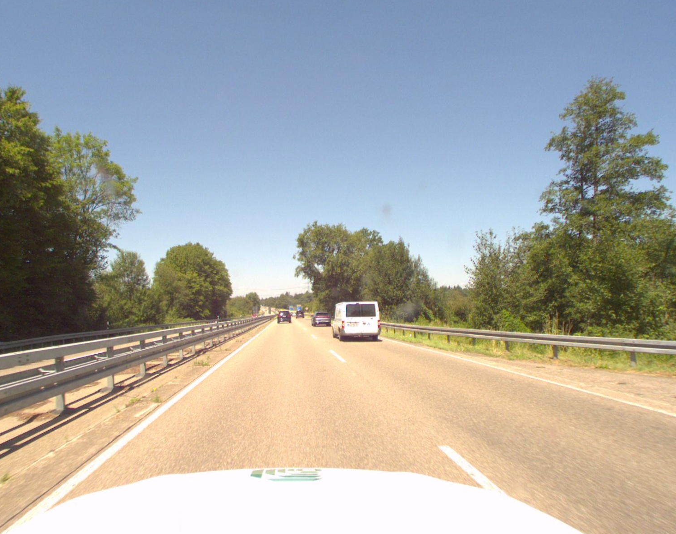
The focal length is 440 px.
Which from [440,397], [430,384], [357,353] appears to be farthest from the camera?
[357,353]

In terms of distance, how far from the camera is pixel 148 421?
5808 millimetres

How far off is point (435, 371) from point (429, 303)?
33.5 meters

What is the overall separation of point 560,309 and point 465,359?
24.1 metres

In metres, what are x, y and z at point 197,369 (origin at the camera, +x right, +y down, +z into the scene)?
(-3.92, 2.80, 11.51)

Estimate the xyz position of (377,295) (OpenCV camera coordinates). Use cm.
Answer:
(372, 296, 4503)

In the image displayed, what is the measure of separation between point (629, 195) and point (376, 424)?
33.1 meters

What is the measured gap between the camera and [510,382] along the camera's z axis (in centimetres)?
942

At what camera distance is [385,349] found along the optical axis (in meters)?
17.7

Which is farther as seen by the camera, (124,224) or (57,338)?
(124,224)

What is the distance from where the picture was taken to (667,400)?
7.89 meters

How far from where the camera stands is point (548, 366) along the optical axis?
12370 mm

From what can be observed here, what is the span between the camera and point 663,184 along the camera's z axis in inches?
1186

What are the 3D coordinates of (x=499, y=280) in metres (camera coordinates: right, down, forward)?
(9.13, 0.90, 26.92)

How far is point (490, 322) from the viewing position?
2706 cm

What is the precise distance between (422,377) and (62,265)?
29.6 meters

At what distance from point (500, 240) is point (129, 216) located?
3398 centimetres

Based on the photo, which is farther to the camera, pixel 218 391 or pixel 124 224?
pixel 124 224

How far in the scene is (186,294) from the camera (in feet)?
244

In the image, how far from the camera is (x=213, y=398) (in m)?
7.45

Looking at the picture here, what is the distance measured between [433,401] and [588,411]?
2.17 meters

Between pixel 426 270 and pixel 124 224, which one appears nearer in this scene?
pixel 124 224

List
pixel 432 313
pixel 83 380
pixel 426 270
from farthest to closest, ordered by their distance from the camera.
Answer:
pixel 426 270 > pixel 432 313 > pixel 83 380
